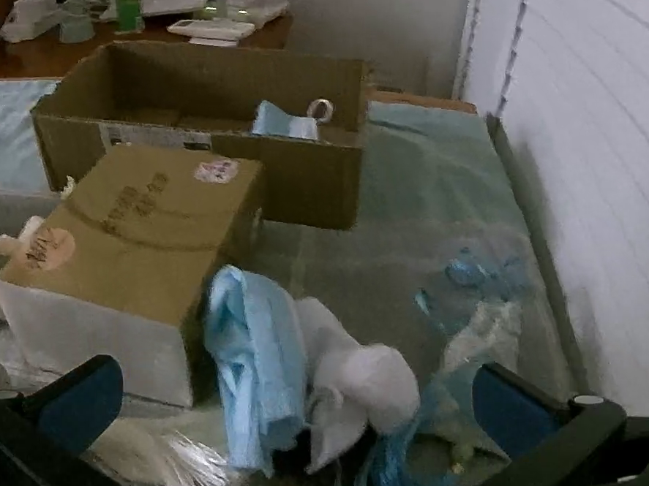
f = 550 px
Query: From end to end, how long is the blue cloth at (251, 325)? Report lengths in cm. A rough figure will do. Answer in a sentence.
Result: The longest measurement of the blue cloth at (251, 325) is around 7 centimetres.
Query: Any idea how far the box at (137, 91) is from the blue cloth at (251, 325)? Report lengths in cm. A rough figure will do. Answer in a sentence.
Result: From the box at (137, 91) to the blue cloth at (251, 325) it is 31 centimetres.
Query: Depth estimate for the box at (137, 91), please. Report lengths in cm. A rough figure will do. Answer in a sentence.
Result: Looking through the camera, the box at (137, 91) is about 45 centimetres away.
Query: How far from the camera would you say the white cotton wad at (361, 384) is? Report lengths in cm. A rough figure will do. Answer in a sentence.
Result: Relative to the camera, the white cotton wad at (361, 384) sits at a depth of 21 centimetres.
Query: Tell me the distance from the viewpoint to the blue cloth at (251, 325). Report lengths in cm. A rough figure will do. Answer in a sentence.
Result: The distance from the camera to the blue cloth at (251, 325) comes out to 21 centimetres.
